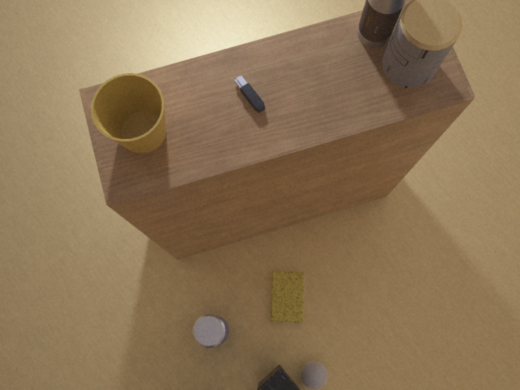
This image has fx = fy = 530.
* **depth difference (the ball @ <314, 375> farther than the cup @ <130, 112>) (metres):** 0.38
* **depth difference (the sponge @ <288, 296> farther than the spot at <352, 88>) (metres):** 0.44
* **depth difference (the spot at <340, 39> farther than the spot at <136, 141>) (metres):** 0.11
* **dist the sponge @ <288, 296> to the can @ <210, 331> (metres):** 0.20
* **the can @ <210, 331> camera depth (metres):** 1.06
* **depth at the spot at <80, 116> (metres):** 1.31
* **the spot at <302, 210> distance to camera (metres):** 1.10
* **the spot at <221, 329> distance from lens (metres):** 1.06
